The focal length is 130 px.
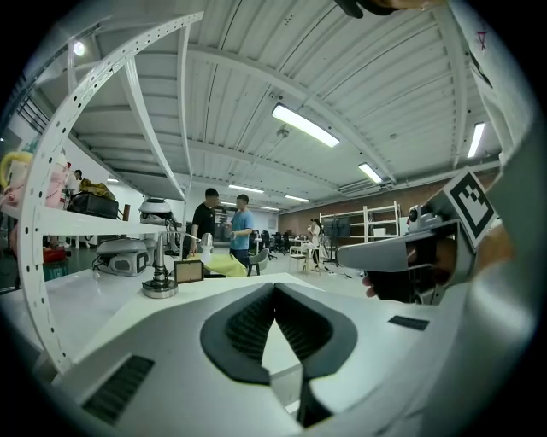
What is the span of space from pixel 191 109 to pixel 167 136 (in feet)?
4.144

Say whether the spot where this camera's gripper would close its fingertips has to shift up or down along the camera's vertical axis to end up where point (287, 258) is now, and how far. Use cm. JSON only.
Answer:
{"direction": "down", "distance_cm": 155.8}

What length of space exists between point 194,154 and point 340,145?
11.498 feet

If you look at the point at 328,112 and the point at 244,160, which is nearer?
the point at 328,112

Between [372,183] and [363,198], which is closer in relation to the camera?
[372,183]

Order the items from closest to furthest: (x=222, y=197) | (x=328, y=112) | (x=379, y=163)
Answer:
(x=328, y=112), (x=379, y=163), (x=222, y=197)

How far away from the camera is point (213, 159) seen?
312.4 cm

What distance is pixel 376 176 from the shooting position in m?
2.670

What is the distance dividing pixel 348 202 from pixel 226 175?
15.251ft

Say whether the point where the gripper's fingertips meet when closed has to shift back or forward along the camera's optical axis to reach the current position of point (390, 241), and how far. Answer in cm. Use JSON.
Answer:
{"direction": "back", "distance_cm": 2.3}

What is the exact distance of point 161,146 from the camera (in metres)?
1.007

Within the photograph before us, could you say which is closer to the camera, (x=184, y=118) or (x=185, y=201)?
(x=184, y=118)

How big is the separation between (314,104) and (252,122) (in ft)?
3.690

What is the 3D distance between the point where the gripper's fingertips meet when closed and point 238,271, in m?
1.507

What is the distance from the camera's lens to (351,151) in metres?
2.464

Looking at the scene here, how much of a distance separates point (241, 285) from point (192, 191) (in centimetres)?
517.6

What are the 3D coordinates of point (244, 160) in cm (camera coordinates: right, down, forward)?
(-64.2, -132.2, 286.5)

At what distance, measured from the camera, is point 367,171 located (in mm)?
2529

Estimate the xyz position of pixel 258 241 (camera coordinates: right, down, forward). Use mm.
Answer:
(-504, 909, 4713)

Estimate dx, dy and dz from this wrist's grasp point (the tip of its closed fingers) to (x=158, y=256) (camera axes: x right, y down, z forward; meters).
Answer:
(-0.447, 0.101, 0.282)

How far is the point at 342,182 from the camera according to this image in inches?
161.69

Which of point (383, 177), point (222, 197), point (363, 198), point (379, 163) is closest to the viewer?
point (379, 163)

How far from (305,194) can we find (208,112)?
14.512 feet

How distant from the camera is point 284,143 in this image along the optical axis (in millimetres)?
2509

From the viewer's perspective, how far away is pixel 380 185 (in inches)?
135.28

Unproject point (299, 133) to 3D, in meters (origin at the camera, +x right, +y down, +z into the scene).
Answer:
(0.522, -1.586, 2.175)

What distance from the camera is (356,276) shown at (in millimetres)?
2709
